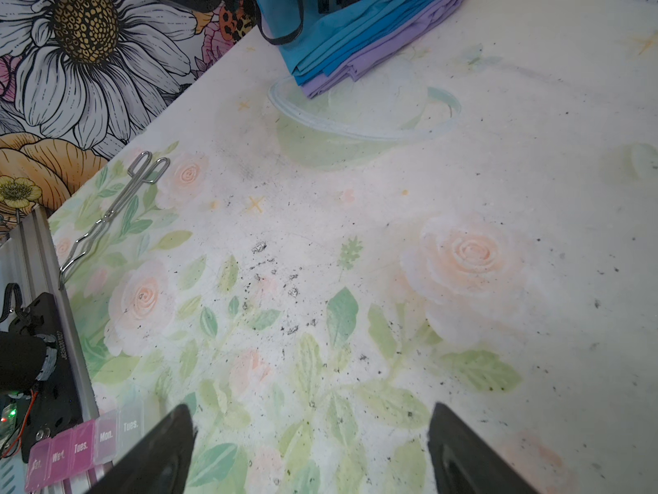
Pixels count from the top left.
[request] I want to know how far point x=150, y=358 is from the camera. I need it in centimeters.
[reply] Approx. 29.0 centimeters.
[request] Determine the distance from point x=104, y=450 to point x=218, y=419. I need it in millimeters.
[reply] Approx. 111 millimeters.
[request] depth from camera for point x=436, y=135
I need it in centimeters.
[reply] Approx. 31.9 centimeters.
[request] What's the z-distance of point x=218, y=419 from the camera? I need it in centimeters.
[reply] Approx. 24.6 centimeters.
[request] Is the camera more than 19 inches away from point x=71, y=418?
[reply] No.
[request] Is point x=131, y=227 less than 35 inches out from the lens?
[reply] Yes.
